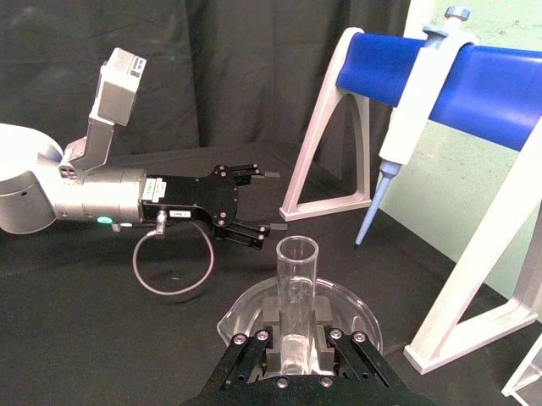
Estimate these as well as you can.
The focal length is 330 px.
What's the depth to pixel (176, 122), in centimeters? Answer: 72.6 centimeters.
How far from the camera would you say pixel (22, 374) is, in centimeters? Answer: 28.8 centimeters.
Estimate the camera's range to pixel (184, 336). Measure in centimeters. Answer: 33.1 centimeters.
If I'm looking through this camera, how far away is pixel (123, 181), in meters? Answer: 0.325 meters.
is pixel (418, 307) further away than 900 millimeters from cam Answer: Nope.
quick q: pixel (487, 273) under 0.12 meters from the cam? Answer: Nope.
